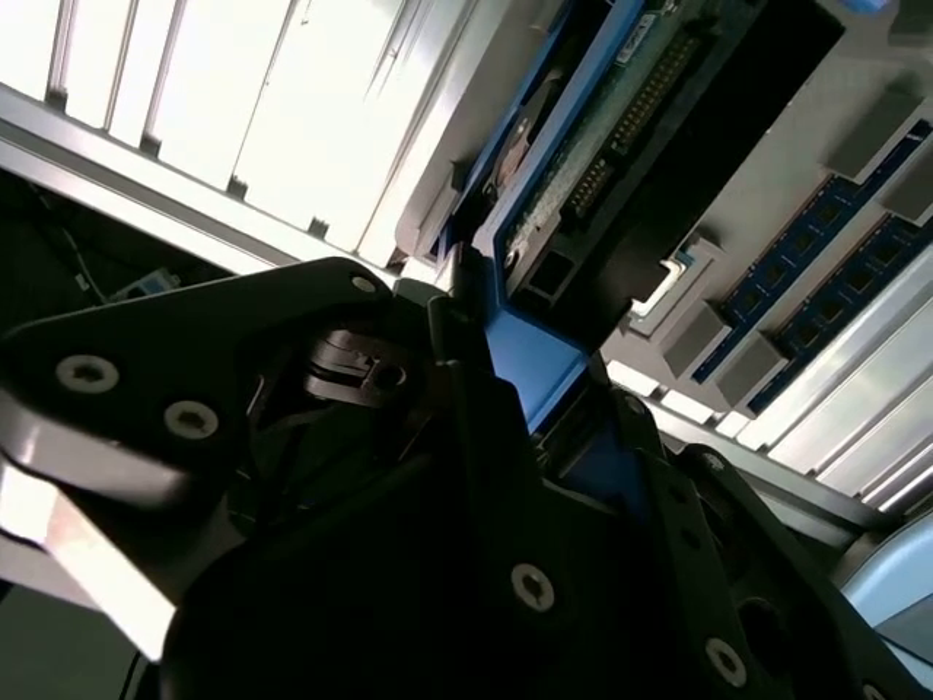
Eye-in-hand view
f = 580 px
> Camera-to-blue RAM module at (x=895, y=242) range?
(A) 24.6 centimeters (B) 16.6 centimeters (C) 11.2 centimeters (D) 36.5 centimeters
(A) 24.6 centimeters
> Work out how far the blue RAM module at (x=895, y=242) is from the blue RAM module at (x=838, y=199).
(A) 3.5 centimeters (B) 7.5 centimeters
(A) 3.5 centimeters
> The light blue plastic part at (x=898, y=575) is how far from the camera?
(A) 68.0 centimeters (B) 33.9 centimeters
(B) 33.9 centimeters
